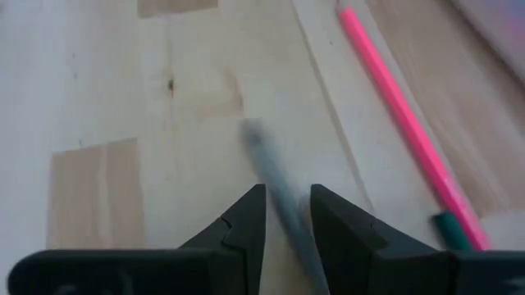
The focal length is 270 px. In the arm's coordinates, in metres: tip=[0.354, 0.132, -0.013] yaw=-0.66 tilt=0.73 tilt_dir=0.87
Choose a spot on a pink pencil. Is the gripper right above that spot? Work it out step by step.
Pink pencil: pixel (438, 175)
Spot straight below the gripper: (286, 198)
Error right in the image ~ 0.068 m
Error up in the image ~ 0.010 m
Image right, in the arm's axes = (cos(yaw), sin(yaw)) = (cos(-0.66), sin(-0.66)) = (0.790, -0.613)
Image up, in the arm's axes = (-sin(yaw), cos(yaw)) = (0.613, 0.790)
Move = error right * image right + error up * image up = 0.068 * (0.790, -0.613) + 0.010 * (0.613, 0.790) = (0.060, -0.034) m
Goal = tip + move = (0.354, 0.132) + (0.060, -0.034) = (0.414, 0.098) m
Distance to move = sqrt(0.060**2 + (-0.034)**2) = 0.069 m
Lined up (within 0.02 m)? 0.069 >= 0.02, so no
